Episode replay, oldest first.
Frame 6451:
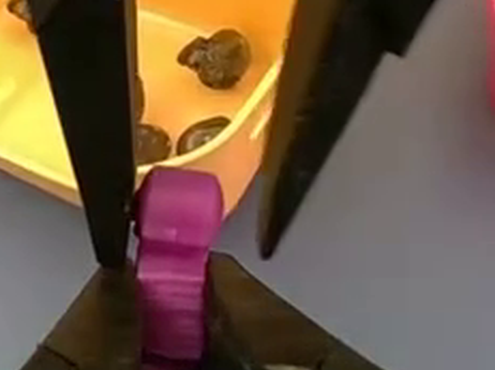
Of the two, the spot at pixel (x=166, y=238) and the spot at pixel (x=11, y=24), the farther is the spot at pixel (x=11, y=24).
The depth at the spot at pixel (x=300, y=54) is 98mm.
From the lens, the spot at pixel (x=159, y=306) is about 96mm away.
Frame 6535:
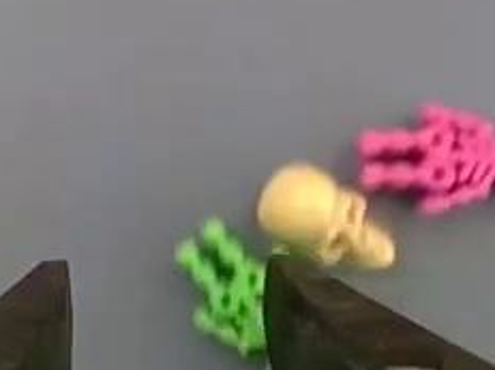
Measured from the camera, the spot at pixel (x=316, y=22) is 145mm away.
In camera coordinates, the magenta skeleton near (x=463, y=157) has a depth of 137mm.
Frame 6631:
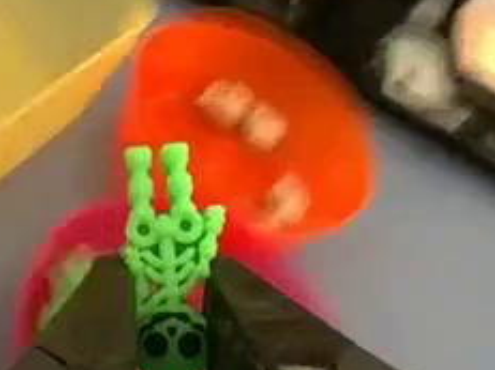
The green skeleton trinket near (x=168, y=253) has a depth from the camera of 103mm.
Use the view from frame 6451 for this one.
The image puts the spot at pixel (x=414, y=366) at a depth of 204mm.
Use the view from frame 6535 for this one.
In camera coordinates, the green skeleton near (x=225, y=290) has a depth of 134mm.
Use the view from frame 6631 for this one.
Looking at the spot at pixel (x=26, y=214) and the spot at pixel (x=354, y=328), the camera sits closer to the spot at pixel (x=26, y=214).
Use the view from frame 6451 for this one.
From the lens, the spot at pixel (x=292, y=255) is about 223mm away.
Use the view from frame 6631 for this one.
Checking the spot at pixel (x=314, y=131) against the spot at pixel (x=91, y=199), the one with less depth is the spot at pixel (x=91, y=199).
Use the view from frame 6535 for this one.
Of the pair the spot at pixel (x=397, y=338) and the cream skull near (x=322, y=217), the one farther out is the cream skull near (x=322, y=217).
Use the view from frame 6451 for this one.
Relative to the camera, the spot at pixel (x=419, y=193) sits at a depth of 233mm.
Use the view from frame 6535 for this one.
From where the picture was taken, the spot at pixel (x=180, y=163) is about 140mm away.
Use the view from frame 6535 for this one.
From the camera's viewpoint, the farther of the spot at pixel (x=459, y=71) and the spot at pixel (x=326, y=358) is the spot at pixel (x=459, y=71).
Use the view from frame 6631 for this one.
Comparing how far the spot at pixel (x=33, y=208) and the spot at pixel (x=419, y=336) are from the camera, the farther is the spot at pixel (x=419, y=336).
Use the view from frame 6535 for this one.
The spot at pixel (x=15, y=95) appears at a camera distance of 140mm.
